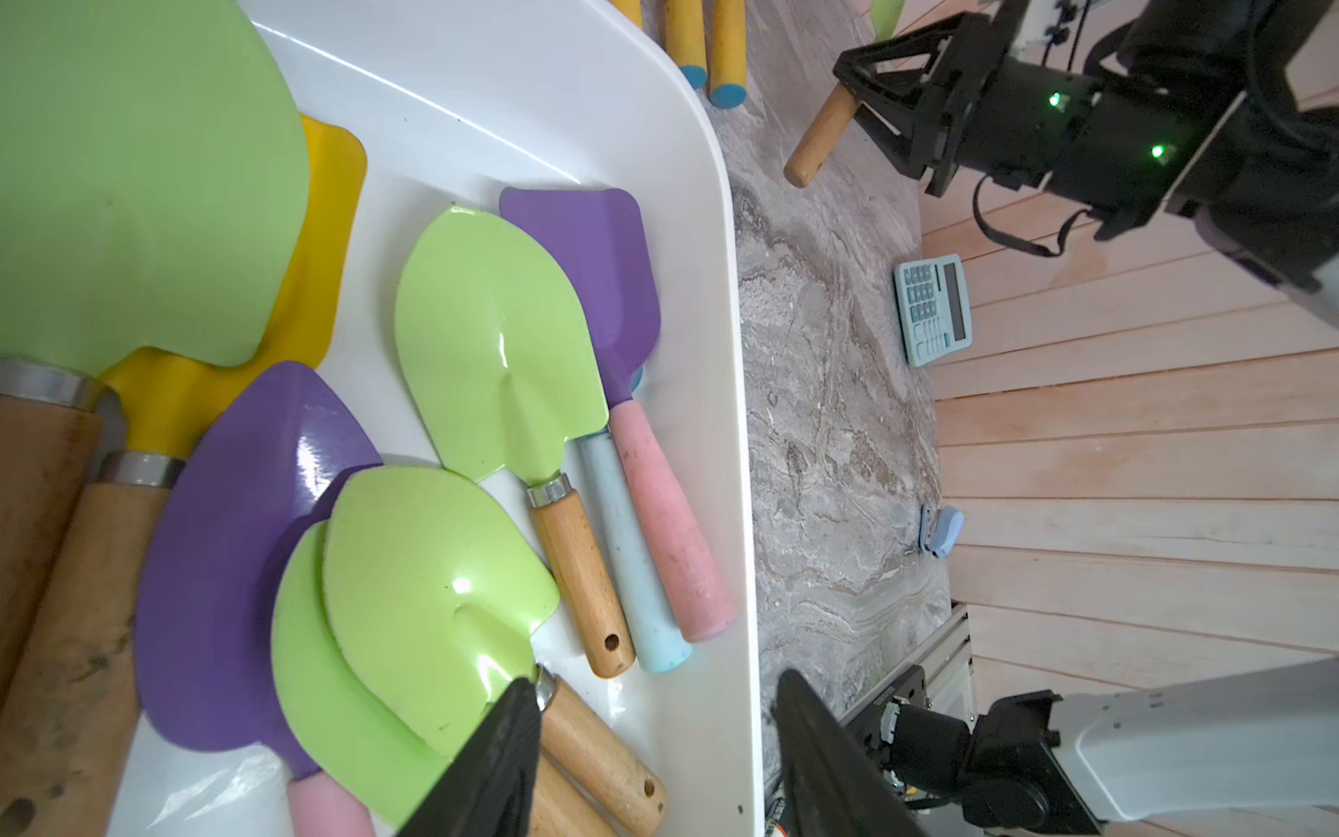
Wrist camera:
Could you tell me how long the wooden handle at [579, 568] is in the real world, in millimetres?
Roughly 77mm.
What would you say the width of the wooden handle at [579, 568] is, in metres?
About 0.022m, judging by the image.
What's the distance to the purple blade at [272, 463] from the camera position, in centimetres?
The depth is 13.4cm.
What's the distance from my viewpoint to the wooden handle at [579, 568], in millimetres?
Around 199mm.
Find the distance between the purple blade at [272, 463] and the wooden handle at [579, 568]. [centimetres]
About 11.1cm, straight-line.
